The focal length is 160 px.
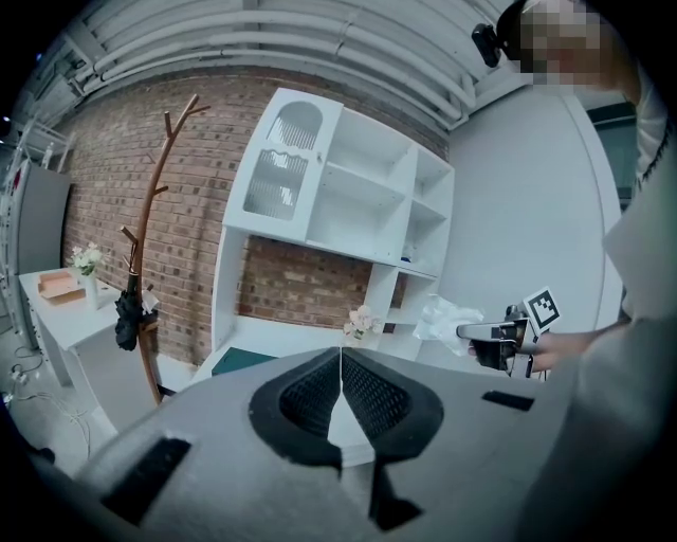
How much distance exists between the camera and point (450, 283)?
1.020 metres

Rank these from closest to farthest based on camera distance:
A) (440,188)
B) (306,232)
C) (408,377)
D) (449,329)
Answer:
(408,377), (449,329), (306,232), (440,188)

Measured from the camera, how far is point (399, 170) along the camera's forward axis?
2.495 ft

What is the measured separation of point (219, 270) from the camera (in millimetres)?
500

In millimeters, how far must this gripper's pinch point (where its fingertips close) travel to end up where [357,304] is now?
905

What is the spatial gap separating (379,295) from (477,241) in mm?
801

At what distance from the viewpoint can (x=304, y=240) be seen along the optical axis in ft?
1.786

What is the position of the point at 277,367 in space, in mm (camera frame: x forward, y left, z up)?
(76, 33, -53)

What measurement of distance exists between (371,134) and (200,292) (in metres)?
1.254

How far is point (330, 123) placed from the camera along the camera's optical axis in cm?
51.3

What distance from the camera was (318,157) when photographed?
518 mm

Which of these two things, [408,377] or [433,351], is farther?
[433,351]

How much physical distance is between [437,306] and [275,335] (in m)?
0.788

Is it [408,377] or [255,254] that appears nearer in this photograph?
[408,377]

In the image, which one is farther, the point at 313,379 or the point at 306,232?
the point at 306,232

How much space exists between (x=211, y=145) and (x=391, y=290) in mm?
1287

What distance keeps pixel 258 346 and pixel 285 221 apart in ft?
1.890

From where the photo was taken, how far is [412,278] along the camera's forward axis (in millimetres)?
937

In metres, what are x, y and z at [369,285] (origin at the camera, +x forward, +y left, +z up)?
(0.889, -0.177, -0.084)

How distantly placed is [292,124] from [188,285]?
967 millimetres

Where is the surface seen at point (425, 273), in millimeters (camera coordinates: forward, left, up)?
(733, -432, -16)

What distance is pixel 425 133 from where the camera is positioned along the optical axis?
1.025 metres

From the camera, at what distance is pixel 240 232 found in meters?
0.636

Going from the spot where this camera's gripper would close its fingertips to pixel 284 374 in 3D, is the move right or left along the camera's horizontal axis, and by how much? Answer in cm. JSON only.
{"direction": "left", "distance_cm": 3.5}

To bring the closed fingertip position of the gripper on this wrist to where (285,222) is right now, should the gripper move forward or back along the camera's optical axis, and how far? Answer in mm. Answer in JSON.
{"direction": "forward", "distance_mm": 411}

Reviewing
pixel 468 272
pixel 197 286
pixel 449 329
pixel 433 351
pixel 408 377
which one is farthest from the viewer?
pixel 433 351

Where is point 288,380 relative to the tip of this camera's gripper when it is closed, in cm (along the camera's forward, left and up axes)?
(-4.6, 3.1, 0.2)
